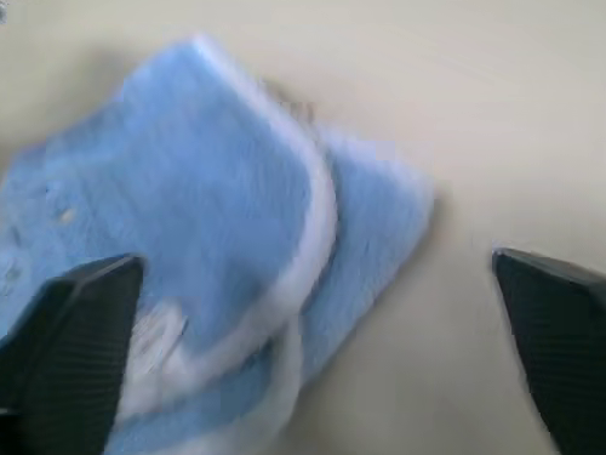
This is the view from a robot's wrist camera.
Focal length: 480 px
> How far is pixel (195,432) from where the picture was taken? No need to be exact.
I'd estimate 123 mm.
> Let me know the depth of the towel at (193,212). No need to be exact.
164 mm or so.
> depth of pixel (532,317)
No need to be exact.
I'd say 87 mm.
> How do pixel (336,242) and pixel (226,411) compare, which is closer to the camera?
The nearer one is pixel (226,411).
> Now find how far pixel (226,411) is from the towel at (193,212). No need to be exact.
It comes to 69 mm.
